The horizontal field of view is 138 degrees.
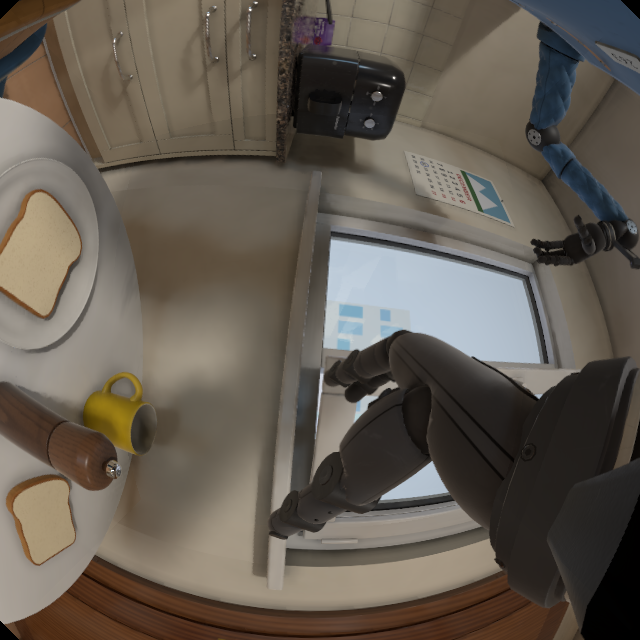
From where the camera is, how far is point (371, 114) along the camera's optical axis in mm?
572

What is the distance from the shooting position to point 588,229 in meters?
0.320

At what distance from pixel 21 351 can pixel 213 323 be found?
0.398 metres

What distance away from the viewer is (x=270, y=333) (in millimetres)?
543

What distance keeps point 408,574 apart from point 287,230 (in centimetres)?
88.0

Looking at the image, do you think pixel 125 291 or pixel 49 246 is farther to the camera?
pixel 125 291

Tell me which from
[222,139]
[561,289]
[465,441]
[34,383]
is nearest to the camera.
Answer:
[465,441]

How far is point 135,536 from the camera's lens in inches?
12.89

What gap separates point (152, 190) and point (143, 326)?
49.5 cm

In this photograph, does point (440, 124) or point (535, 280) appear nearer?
point (535, 280)

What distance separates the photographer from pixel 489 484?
0.044 metres

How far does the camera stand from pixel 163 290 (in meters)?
0.551

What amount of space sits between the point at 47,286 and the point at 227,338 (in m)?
0.375

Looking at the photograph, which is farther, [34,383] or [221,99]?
[221,99]

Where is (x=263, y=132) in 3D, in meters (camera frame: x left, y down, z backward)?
(0.176, -0.583, -0.667)

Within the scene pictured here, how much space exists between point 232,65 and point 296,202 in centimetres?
45.8

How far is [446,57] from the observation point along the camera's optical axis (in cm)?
65.3

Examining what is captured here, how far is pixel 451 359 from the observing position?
0.084m

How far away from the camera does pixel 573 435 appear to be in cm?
2.8

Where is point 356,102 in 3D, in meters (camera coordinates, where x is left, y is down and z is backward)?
(-0.099, -0.588, -0.542)

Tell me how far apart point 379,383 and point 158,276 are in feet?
1.964

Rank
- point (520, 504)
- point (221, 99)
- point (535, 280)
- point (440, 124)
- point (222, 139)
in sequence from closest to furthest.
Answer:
point (520, 504) < point (221, 99) < point (222, 139) < point (535, 280) < point (440, 124)

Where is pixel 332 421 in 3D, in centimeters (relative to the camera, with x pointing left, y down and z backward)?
(-2.1, 17.2, -42.5)
